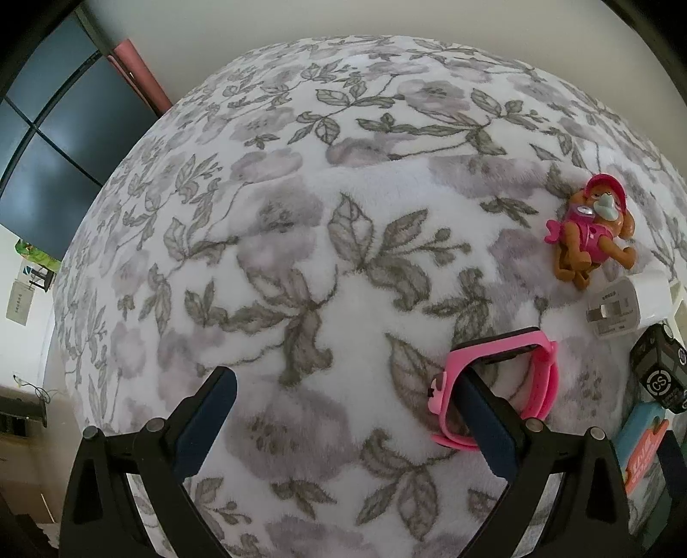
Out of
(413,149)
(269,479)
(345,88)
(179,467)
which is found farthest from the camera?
(345,88)

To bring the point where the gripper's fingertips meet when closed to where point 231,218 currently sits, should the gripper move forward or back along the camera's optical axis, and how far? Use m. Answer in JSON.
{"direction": "forward", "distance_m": 0.040}

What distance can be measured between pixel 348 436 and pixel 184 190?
0.818 feet

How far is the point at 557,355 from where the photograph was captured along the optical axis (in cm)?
9.8

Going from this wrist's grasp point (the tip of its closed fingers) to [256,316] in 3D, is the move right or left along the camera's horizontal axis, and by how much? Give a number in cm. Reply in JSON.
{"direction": "left", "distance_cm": 4.8}

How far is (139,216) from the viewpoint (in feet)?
0.73

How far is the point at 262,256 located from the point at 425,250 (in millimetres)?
95

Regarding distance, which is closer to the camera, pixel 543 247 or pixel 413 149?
pixel 543 247

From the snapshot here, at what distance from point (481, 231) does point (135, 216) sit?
33.8 cm

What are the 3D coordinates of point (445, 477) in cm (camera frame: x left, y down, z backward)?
(-4.8, 8.5, -9.5)

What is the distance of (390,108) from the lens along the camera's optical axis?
0.592 ft

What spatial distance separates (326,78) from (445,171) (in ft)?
0.70

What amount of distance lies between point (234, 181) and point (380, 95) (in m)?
0.15

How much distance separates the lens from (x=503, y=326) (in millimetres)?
111

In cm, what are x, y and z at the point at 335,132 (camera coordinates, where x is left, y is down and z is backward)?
(0.6, -13.0, -18.3)

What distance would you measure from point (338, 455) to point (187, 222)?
20.4cm

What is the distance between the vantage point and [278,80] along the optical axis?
25.3 cm

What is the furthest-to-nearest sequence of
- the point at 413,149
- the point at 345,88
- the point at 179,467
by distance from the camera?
the point at 345,88
the point at 413,149
the point at 179,467

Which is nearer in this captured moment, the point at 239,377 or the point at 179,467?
the point at 179,467

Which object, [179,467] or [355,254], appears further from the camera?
[355,254]

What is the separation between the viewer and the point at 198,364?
143mm

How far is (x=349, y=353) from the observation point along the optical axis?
0.12m

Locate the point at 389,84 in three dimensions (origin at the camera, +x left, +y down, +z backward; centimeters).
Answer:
(-4.6, -20.8, -19.6)

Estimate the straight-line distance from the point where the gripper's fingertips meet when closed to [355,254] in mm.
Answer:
58

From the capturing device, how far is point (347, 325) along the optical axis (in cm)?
13.0

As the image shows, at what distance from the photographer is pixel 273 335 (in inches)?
5.39

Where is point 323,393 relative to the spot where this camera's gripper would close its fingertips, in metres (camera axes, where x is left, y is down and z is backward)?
(0.009, 0.013, 0.009)
